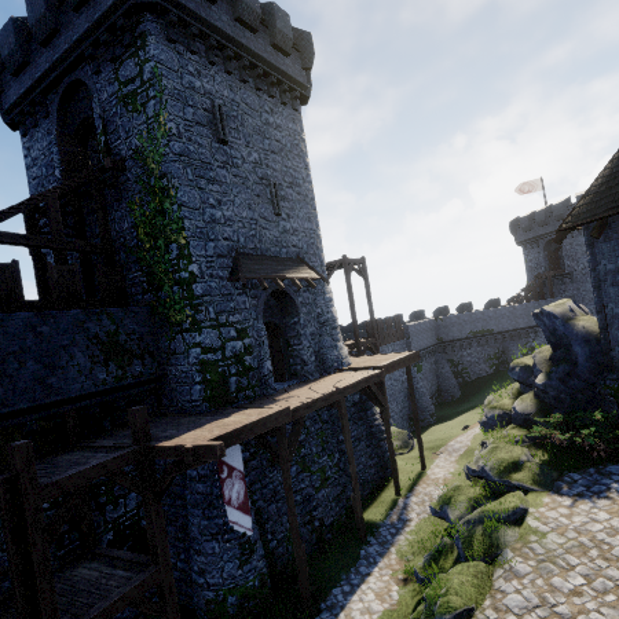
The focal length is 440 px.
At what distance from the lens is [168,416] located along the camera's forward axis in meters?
14.8

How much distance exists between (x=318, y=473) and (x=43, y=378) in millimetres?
11053

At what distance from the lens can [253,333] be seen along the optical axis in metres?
17.1

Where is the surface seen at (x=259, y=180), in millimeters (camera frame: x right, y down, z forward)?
(-2267, -5472, 19071)

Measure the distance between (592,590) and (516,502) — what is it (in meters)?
3.15

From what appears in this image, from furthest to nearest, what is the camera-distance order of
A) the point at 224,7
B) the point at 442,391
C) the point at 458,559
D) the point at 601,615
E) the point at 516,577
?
the point at 442,391 > the point at 224,7 > the point at 458,559 > the point at 516,577 > the point at 601,615

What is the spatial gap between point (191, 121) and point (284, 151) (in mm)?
5999

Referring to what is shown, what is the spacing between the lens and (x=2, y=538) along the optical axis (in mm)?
10380

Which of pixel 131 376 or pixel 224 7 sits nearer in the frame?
pixel 131 376

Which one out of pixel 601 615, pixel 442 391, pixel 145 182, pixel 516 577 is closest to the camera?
pixel 601 615

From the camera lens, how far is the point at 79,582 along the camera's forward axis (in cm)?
1026

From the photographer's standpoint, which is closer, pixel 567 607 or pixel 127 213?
pixel 567 607

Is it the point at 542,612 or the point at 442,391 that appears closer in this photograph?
the point at 542,612

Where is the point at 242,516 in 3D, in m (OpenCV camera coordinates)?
(-1.84, 5.58, 11.43)

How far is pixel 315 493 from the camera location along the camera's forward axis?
17196mm

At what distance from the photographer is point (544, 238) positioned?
180ft

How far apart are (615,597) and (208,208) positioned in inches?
603

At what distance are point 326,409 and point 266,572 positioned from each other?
800 cm

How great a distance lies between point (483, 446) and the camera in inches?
711

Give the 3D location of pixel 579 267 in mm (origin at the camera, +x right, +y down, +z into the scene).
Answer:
(28607, -4311, 50653)

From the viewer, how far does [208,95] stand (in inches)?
672

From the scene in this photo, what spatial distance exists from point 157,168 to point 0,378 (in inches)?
334

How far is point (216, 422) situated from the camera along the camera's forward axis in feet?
40.5
